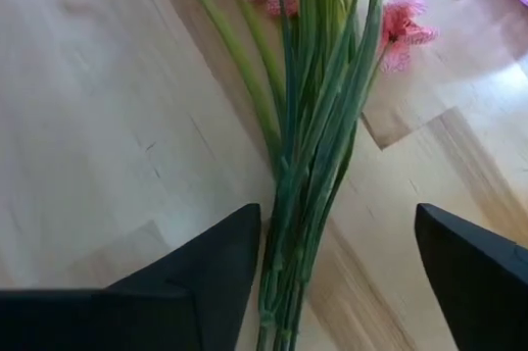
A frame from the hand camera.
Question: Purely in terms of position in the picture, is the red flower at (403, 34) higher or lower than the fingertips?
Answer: higher

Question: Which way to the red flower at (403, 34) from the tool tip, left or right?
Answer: right

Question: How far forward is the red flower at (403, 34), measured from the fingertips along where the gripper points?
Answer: 5.2 cm

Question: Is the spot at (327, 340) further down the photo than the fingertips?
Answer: yes

